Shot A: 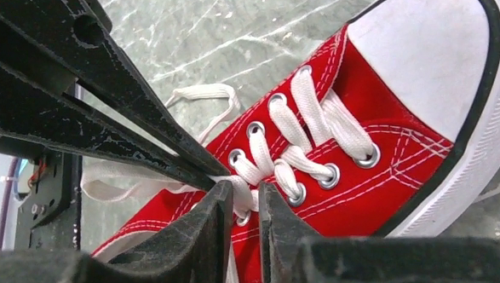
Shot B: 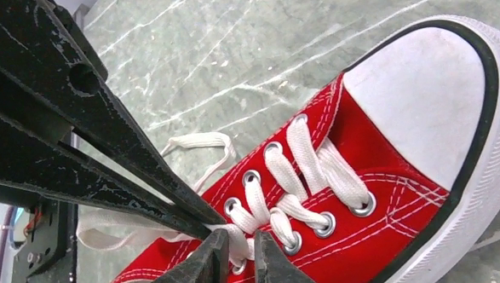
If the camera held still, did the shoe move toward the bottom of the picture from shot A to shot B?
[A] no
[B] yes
[B]
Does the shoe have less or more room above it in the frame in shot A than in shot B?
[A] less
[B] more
[A]
